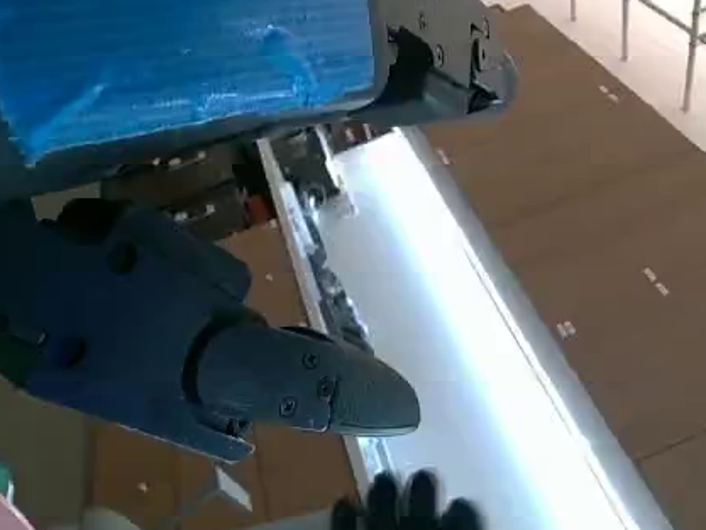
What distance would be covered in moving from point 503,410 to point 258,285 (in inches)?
39.52

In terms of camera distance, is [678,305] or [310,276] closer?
[678,305]

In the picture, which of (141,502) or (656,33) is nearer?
(141,502)

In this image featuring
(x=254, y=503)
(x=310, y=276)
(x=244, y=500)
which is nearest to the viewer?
(x=244, y=500)

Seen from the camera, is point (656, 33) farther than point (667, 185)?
Yes

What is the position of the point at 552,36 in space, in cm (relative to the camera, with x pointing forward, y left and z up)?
(302.7, -94.3, 107.9)

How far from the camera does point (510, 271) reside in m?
2.265

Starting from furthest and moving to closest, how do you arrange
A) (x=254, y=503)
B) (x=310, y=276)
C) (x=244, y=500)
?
(x=310, y=276) > (x=254, y=503) > (x=244, y=500)

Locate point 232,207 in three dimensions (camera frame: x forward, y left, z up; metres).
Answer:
(3.000, 0.536, 0.261)

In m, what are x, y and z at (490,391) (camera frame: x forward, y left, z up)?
(2.259, -0.466, -0.428)

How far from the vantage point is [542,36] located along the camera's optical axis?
120.03 inches

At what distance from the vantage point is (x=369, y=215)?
9.780 feet

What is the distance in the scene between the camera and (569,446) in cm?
198.8

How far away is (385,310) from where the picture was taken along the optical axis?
8.577 feet

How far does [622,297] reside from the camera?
2.057 meters

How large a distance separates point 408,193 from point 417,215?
0.505 ft

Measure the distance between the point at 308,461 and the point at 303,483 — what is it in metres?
0.068

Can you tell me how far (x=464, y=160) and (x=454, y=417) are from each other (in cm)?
103.1

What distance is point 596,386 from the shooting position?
1908mm

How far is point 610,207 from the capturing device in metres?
2.292

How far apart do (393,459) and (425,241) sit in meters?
0.948

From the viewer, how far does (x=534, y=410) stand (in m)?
2.176

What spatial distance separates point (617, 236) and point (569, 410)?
0.624 meters
